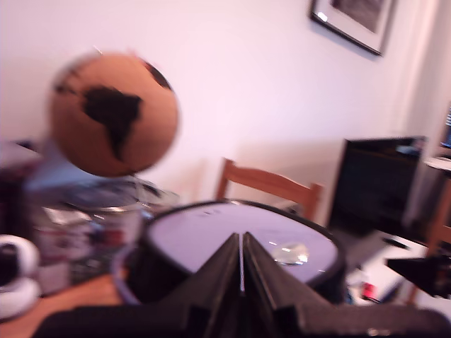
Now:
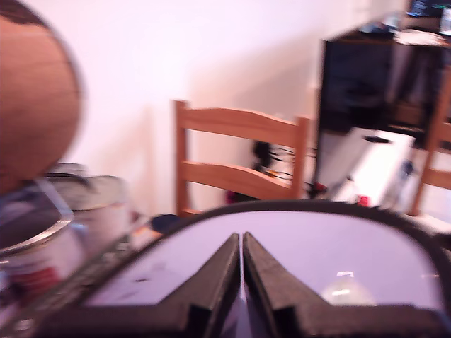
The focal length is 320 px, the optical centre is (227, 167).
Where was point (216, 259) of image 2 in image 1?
on the gripper
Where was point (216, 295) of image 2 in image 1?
on the gripper
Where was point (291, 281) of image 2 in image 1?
on the gripper
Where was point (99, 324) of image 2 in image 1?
on the gripper
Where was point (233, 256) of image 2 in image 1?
on the gripper
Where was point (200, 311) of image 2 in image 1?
on the gripper
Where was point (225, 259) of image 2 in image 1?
on the gripper
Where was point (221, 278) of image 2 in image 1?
on the gripper
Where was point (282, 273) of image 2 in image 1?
on the gripper
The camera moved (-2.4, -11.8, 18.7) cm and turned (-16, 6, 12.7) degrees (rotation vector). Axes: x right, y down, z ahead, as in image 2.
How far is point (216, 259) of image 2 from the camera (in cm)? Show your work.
Same point in image 1: it moves with the camera, so can't triangulate
Depth by eye ≈ 10.6 cm
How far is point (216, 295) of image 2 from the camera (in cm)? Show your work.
Same point in image 1: it moves with the camera, so can't triangulate
Depth by eye ≈ 8.4 cm
